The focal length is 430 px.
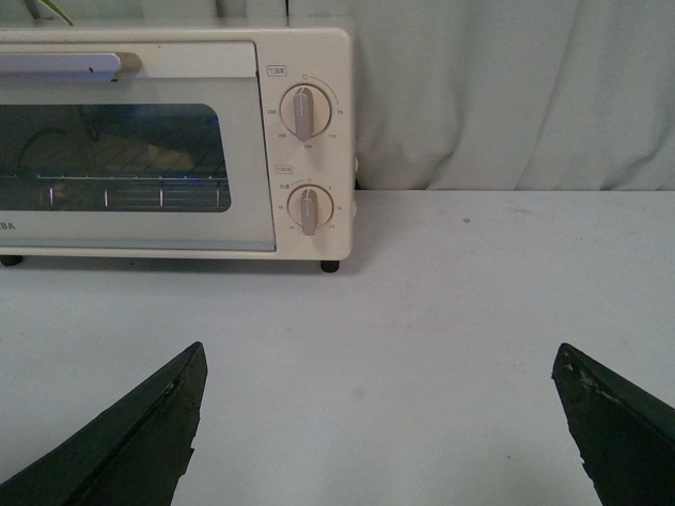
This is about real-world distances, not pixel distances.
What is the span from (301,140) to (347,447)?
20.4cm

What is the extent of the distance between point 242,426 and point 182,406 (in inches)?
7.38

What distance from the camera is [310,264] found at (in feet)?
1.34

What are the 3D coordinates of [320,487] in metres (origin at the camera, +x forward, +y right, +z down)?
(0.223, -0.009, 0.124)

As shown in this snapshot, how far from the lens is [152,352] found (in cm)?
30.8

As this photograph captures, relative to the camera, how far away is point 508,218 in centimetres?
48.8

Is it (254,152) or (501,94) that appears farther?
(501,94)

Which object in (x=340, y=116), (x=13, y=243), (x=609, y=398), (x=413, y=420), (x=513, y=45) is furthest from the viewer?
(x=513, y=45)

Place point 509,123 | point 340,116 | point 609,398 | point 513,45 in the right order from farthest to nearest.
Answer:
1. point 509,123
2. point 513,45
3. point 340,116
4. point 609,398

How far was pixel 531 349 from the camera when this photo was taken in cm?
31.1

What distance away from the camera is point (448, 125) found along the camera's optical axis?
497mm

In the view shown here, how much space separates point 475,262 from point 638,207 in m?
0.26

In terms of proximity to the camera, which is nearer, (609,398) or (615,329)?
(609,398)

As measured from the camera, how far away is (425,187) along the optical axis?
1.821 ft

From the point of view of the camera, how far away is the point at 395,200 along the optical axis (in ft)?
1.75

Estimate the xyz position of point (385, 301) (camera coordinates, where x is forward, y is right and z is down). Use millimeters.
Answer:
(359, 40, 41)

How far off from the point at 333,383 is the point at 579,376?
21.1 cm

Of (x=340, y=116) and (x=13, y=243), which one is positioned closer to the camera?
(x=340, y=116)

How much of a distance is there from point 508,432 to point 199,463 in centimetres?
18.1

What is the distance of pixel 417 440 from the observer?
0.25m

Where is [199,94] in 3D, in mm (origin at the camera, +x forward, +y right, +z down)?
(297, -96, -111)

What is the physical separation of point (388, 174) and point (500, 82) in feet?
0.53

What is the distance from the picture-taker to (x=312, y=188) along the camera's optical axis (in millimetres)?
327
